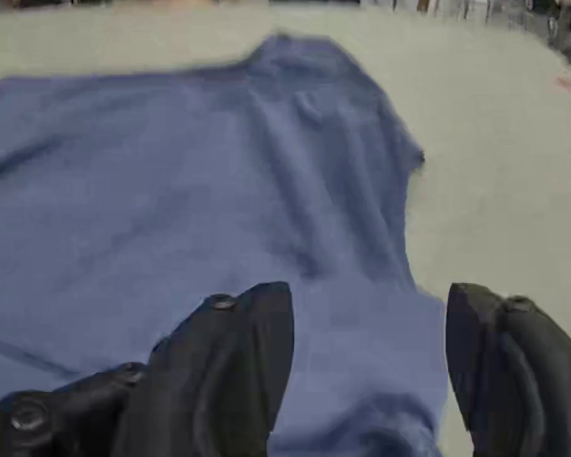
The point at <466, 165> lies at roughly 34.0 centimeters from the camera.
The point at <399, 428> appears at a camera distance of 18.3 centimeters.
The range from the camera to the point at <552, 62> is 58.0 centimeters.
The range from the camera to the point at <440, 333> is 21.9 centimeters.
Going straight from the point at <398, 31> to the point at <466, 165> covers 49.1 centimeters.
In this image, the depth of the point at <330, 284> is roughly 25.2 centimeters.
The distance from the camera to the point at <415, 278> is 25.3 centimeters.
